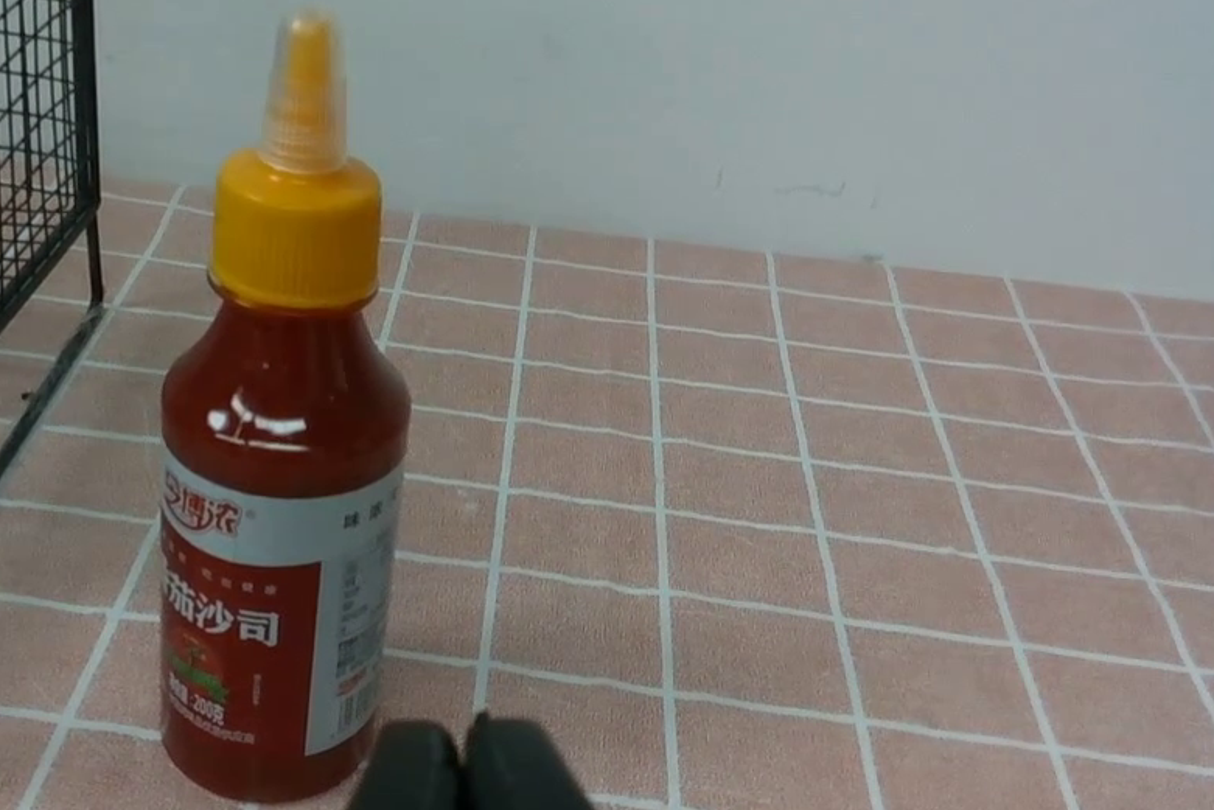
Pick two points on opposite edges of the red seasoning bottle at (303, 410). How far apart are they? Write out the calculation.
Physical size ≈ 5.0 cm
Edge pixels: (160, 409), (411, 411)
Size in the image = √((411 - 160)² + (411 - 409)²) = 251 px
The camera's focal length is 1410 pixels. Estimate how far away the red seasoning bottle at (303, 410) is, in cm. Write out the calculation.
Depth = focal length × physical size / size in the image = 1410 × 5.0 / 251 = 28.1 cm
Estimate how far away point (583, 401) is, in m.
0.491
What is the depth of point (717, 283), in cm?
57.8
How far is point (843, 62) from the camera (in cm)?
55.7
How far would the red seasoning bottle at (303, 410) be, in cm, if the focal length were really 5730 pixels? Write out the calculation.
Depth = focal length × physical size / size in the image = 5730 × 5.0 / 251 = 114.1 cm
